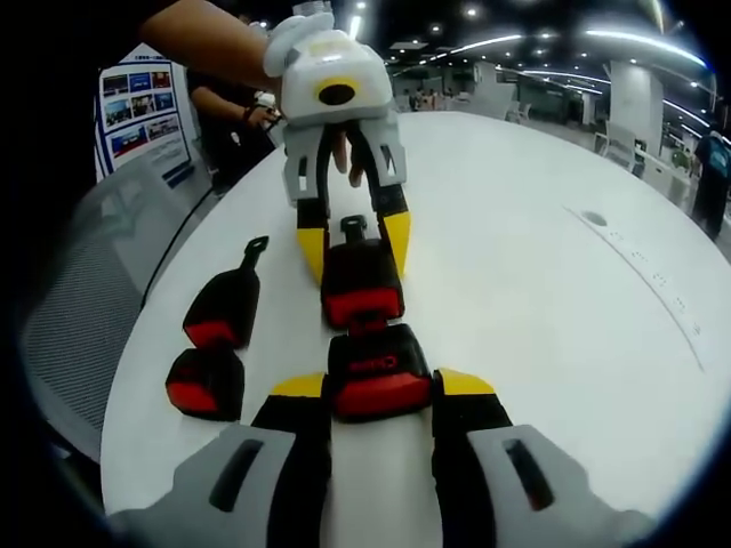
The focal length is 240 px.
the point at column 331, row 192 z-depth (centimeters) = 35.7
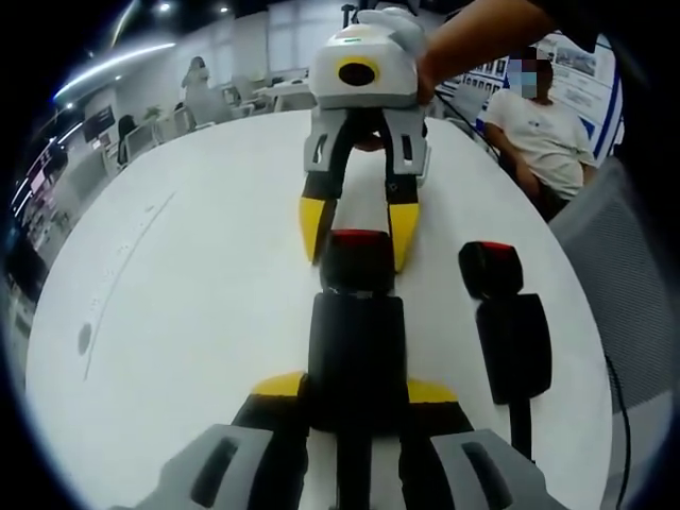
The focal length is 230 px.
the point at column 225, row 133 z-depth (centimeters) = 44.4
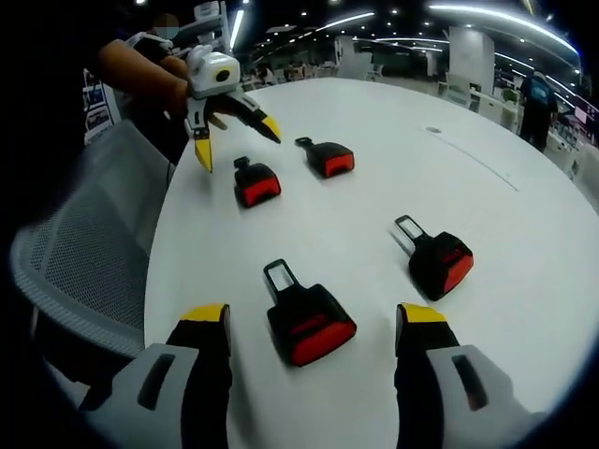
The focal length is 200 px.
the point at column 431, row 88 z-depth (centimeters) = 338.4
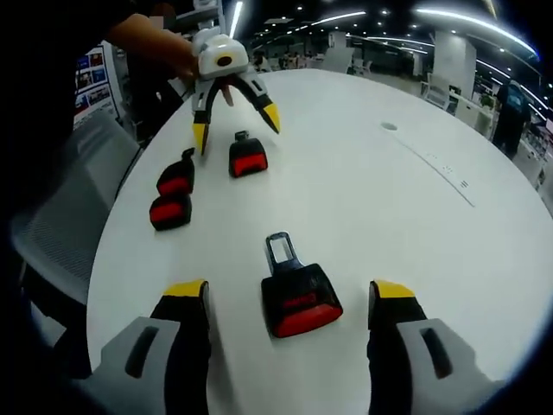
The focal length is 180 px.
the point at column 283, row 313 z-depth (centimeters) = 9.7
